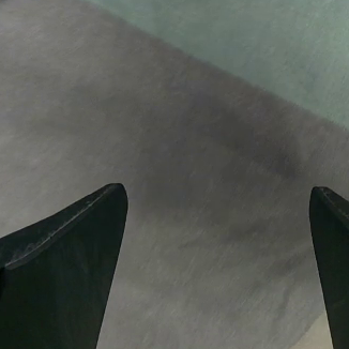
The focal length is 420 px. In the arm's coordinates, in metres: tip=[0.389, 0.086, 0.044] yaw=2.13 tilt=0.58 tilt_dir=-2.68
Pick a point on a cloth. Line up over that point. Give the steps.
Cloth: at (216, 43)
Where the gripper would land: (216, 176)
Gap right in the image ~ 0.000 m
Gap up in the image ~ 0.052 m
Image right, in the arm's axes = (cos(yaw), sin(yaw)) = (cos(2.13), sin(2.13)) = (-0.531, 0.848)
Image up, in the arm's axes = (-sin(yaw), cos(yaw)) = (-0.848, -0.531)
Move = gap right * image right + gap up * image up = 0.000 * (-0.531, 0.848) + 0.052 * (-0.848, -0.531) = (-0.044, -0.028) m
Goal = tip + move = (0.389, 0.086) + (-0.044, -0.028) = (0.345, 0.058) m
Length of the move = sqrt((-0.044)**2 + (-0.028)**2) = 0.052 m
Lined up to begin with (within 0.02 m)? 0.052 >= 0.02, so no
